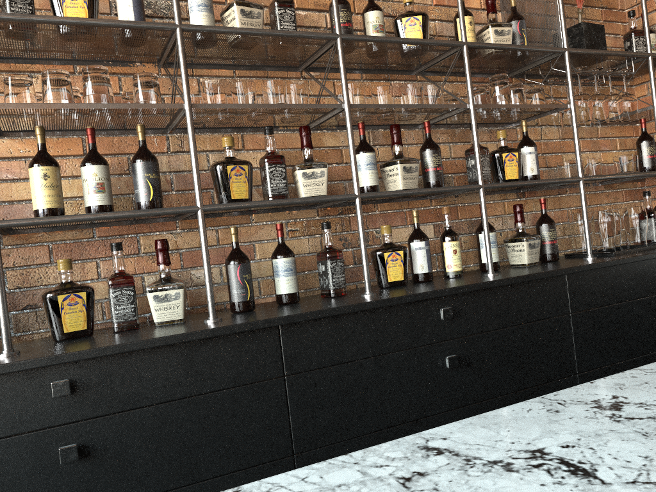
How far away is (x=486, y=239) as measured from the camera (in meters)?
2.25

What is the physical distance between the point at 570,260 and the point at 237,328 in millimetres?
1649

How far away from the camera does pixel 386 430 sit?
188 centimetres

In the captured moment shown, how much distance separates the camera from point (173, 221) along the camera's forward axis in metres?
2.09

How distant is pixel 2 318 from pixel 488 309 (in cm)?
157

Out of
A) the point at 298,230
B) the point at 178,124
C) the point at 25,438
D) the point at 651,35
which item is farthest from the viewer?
the point at 651,35

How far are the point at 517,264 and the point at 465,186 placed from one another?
52 cm

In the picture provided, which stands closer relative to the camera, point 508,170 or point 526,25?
point 508,170

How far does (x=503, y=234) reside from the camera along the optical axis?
276 cm

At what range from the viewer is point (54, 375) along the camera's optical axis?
1.47 m

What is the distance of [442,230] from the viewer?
2.61 metres

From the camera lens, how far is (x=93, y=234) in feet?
6.53

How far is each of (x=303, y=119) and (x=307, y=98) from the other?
0.52 feet

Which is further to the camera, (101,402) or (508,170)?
(508,170)

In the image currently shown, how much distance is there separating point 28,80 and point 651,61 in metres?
2.69

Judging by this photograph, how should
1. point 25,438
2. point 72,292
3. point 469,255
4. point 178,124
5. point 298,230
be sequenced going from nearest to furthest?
point 25,438
point 72,292
point 178,124
point 298,230
point 469,255

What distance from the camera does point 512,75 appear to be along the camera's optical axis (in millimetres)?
2790

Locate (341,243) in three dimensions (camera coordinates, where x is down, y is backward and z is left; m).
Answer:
(-0.01, -2.39, -0.06)

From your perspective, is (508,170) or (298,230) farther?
(508,170)

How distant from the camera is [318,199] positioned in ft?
6.37

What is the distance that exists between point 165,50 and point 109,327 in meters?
0.98

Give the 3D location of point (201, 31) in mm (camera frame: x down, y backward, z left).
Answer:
(-681, -1801, 401)

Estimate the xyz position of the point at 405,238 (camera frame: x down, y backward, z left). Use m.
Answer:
(-0.03, -2.52, -0.35)
